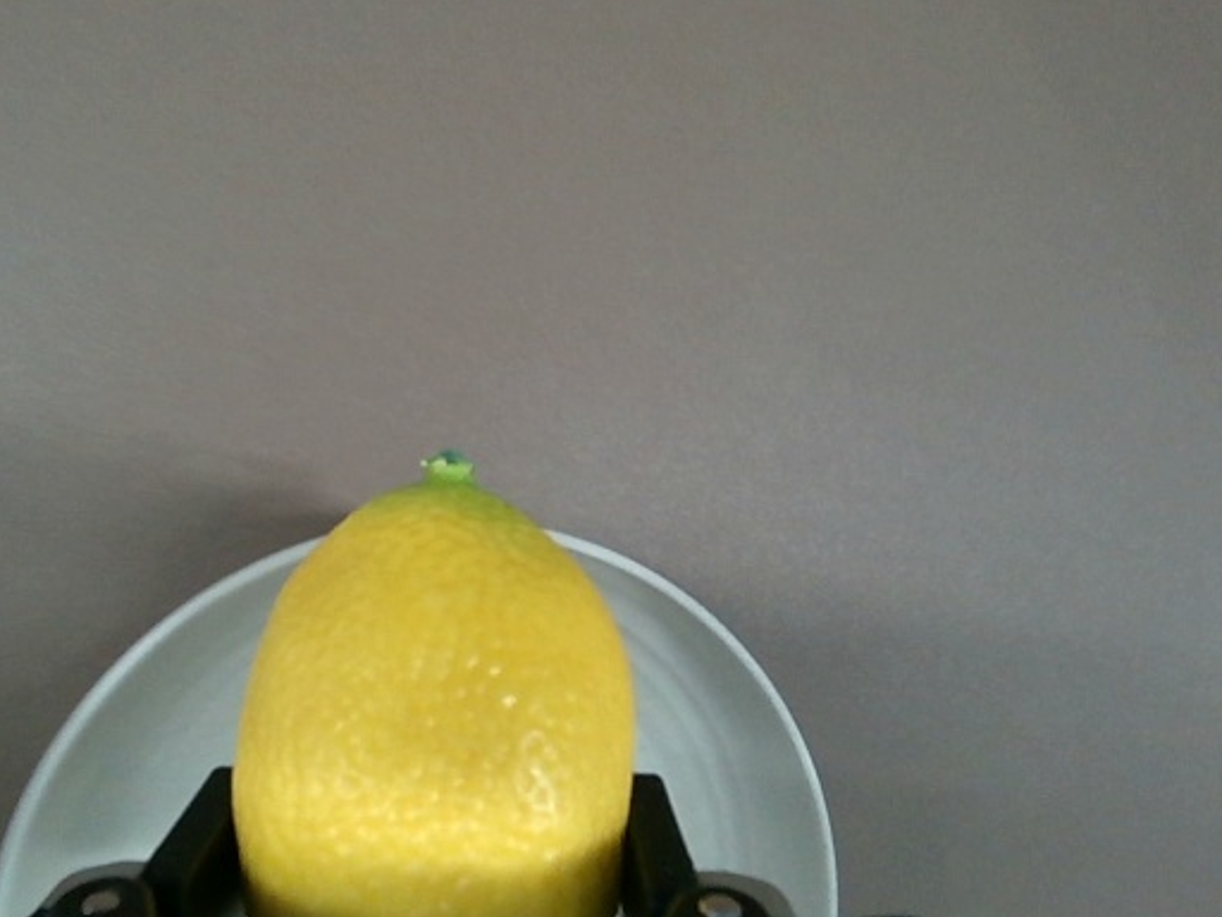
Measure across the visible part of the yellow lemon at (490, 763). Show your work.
Physical span ~ 5.3 cm
Endpoints: (240, 733), (631, 781)
Apparent span = sqrt((631 - 240)**2 + (781 - 733)**2) = 394 px
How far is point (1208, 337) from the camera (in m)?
0.28
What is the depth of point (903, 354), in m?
0.26
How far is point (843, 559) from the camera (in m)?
0.25
